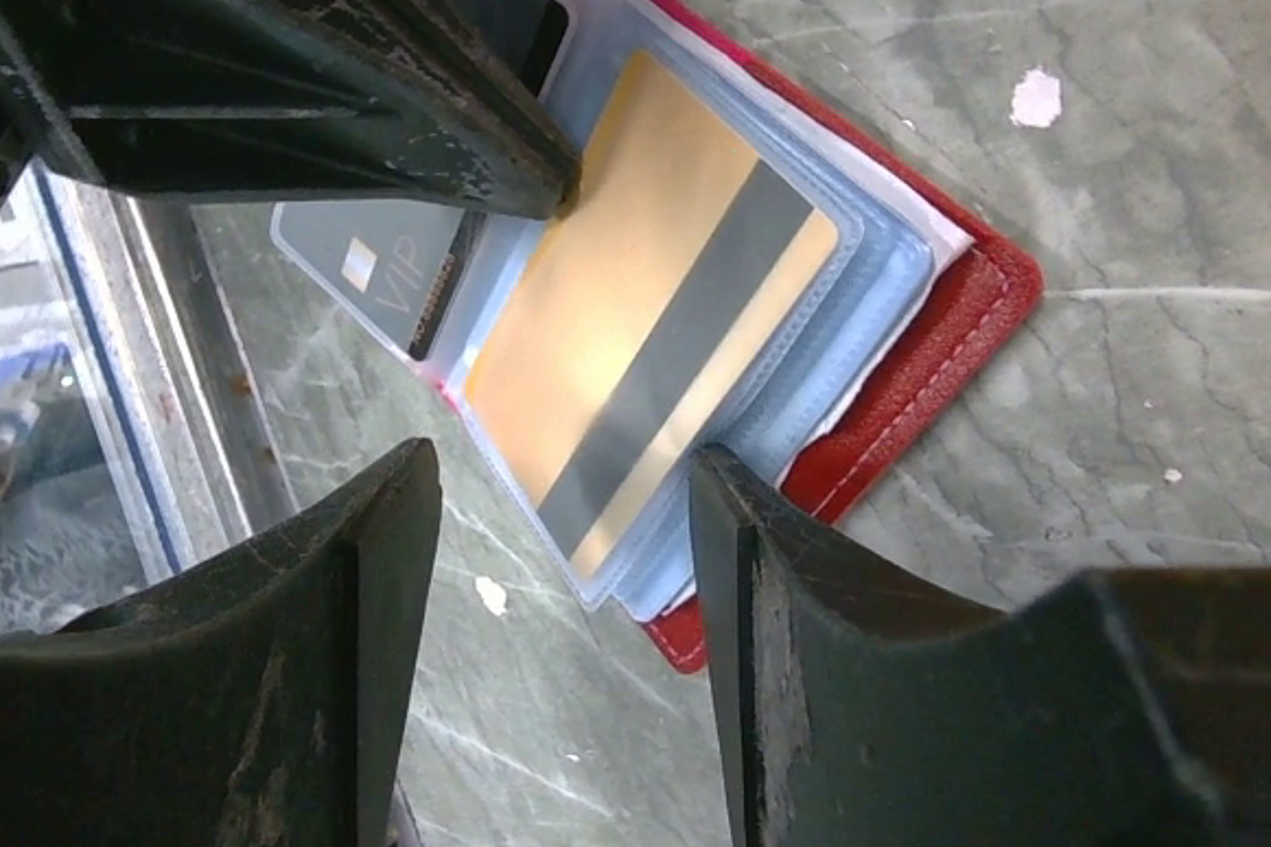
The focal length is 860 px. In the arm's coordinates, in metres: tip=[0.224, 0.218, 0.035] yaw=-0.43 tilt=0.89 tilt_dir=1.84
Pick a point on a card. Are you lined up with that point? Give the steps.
Card: at (650, 294)
Where the gripper would land if lowered straight down: (619, 432)
Offset right in the image: about 0.005 m
Offset up in the image: about 0.025 m
Image right, in the arm's axes = (cos(yaw), sin(yaw)) = (cos(-0.43), sin(-0.43)) = (0.909, -0.417)
Image up, in the arm's axes = (-sin(yaw), cos(yaw)) = (0.417, 0.909)
Move = offset right * image right + offset up * image up = 0.005 * (0.909, -0.417) + 0.025 * (0.417, 0.909) = (0.015, 0.021) m
Target = tip + move = (0.224, 0.218) + (0.015, 0.021) = (0.239, 0.239) m
Distance to move = sqrt(0.015^2 + 0.021^2) = 0.026 m
Lined up (within 0.02 m)? 0.026 >= 0.02, so no
